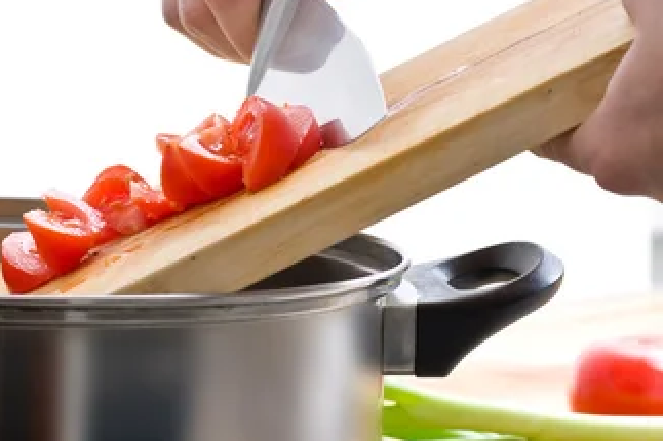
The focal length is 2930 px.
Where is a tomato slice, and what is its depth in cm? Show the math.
Position in the image: (263, 142)
Endpoints: (259, 97), (265, 185)
Size in the image = √((265 − 259)² + (185 − 97)²) = 88 px
True size ≈ 4.2 cm
Distance from the camera = focal length × true size ÷ size in the image = 2930 × 4.2 ÷ 88 = 139.8 cm
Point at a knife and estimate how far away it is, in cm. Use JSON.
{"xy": [313, 60], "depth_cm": 146.5}
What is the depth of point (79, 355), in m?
1.211
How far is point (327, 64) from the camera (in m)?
1.456
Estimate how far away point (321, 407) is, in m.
1.261
